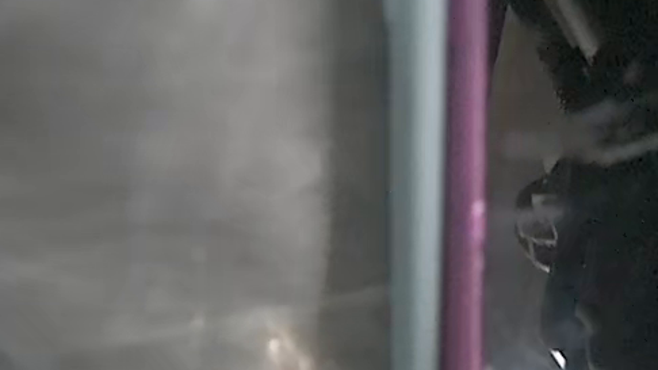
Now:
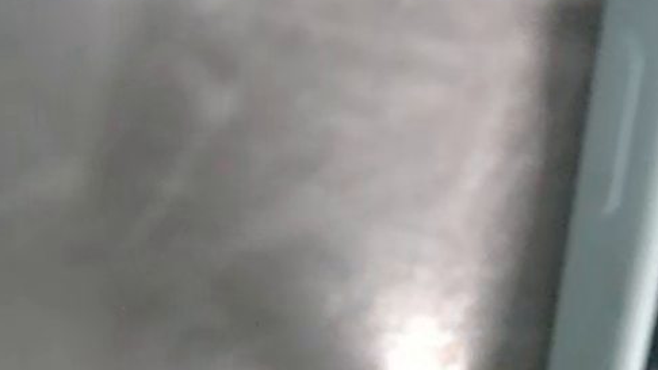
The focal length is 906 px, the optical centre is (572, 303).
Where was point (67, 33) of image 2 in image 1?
out of view
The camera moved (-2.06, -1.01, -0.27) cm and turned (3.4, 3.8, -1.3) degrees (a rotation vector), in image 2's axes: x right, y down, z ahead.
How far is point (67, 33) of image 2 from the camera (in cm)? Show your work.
In image 1: out of view, so can't triangulate
Estimated depth ≈ 4.6 cm
